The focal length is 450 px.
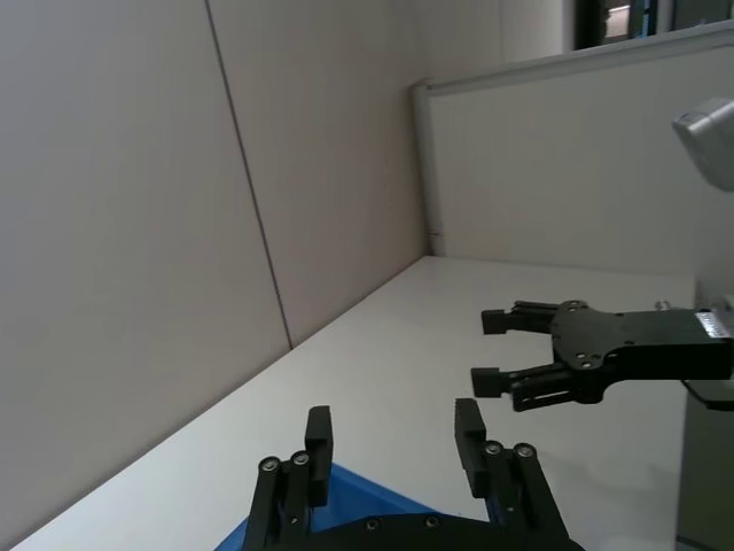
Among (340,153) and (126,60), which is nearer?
(126,60)

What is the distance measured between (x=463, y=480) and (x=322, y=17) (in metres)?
0.665

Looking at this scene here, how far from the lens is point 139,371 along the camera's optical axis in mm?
501

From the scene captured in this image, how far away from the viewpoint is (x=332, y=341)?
0.690m

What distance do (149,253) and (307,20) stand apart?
0.418m

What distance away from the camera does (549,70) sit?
2.417 ft

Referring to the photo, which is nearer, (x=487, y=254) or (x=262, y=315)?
(x=262, y=315)

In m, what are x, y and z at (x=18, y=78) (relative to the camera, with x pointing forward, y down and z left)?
(0.392, -0.166, 0.307)

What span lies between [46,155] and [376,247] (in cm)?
55.3

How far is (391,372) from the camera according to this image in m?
0.595

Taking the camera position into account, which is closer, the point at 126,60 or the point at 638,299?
the point at 126,60

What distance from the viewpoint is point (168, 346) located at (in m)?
0.528

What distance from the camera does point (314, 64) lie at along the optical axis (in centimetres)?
68.9

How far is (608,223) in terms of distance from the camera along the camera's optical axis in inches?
29.94

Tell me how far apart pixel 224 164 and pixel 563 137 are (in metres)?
0.554

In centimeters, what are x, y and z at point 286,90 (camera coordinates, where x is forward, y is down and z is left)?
(64.6, -25.6, 11.9)

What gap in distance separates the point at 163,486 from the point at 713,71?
0.858m

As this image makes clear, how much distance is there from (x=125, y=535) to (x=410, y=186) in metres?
0.745

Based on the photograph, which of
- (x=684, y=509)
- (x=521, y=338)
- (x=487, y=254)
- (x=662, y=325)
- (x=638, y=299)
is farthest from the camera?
(x=487, y=254)

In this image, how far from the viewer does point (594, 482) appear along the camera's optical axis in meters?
0.386

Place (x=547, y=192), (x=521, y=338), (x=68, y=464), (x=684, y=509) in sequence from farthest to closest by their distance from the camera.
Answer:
(x=547, y=192) → (x=521, y=338) → (x=68, y=464) → (x=684, y=509)

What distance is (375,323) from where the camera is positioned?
0.732 meters

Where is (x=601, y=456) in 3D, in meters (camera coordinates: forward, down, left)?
(0.411, 0.172, -0.213)
